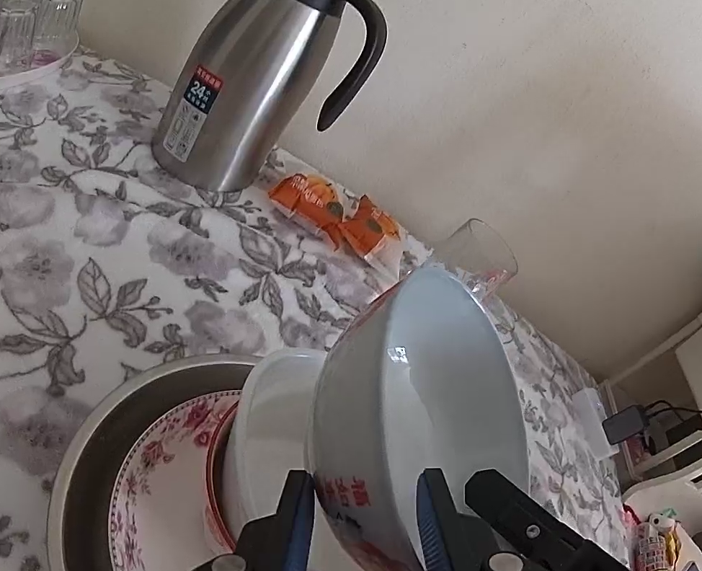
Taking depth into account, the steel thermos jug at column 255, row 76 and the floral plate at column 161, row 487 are 0.34 m apart.
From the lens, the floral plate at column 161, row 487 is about 0.20 m away.
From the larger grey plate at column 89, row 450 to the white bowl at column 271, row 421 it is 0.10 m.
